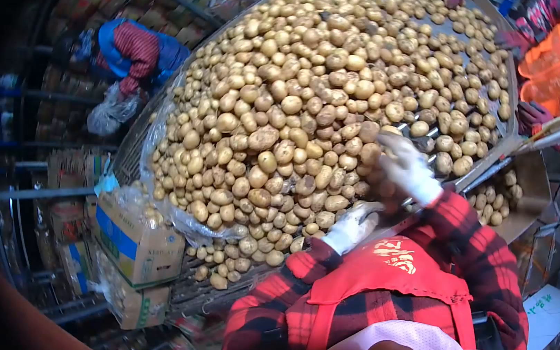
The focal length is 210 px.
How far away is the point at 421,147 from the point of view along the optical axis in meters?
0.462

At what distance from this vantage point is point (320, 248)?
1.276 ft

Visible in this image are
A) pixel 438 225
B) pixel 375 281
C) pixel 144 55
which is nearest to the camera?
pixel 375 281

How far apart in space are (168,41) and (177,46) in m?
0.076

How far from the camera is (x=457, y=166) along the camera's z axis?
400 millimetres

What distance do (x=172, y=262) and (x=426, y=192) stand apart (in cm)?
85.7

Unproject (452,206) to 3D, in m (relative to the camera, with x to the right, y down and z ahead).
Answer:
(0.292, 0.052, 0.270)

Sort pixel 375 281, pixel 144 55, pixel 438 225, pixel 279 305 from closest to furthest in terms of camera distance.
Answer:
pixel 375 281 < pixel 438 225 < pixel 279 305 < pixel 144 55

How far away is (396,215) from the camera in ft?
1.627

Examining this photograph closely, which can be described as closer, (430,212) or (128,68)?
(430,212)

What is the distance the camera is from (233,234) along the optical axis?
587mm

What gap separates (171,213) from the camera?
2.013ft

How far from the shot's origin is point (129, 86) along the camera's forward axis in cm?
77.1

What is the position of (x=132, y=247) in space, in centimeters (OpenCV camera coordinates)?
(-51.6, 24.2, 57.1)

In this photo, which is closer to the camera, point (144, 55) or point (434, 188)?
point (434, 188)

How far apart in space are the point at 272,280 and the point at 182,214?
36.2 cm

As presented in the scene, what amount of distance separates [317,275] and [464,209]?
312 millimetres

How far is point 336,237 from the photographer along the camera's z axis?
404 millimetres

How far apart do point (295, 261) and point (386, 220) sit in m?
0.279

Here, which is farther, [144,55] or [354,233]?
[144,55]

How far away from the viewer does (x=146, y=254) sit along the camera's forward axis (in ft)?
1.944

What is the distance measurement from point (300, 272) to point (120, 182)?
4.071 feet

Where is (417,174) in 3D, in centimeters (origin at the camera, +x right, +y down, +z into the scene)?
(24.2, -0.3, 31.5)
